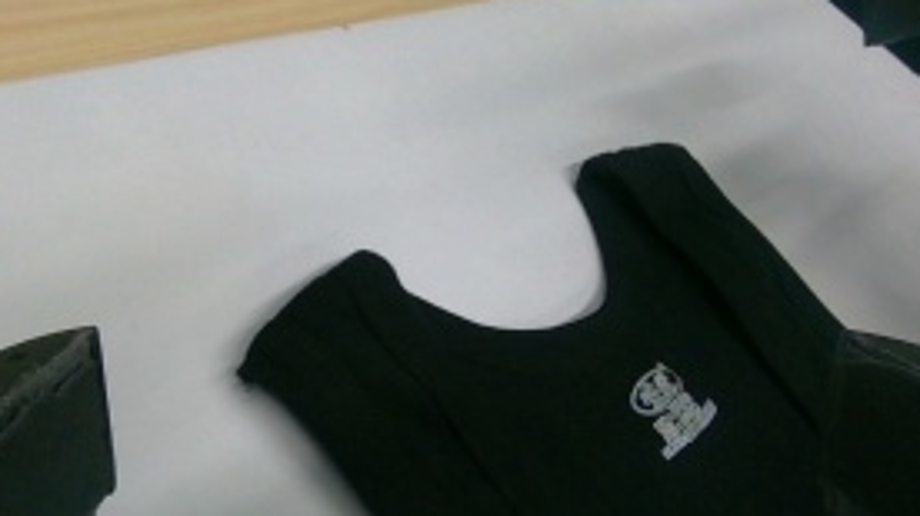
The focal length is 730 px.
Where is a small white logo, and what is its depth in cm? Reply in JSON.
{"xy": [671, 407], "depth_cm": 21.9}
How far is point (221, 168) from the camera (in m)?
0.21
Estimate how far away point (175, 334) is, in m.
0.18
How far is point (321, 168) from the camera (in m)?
0.23
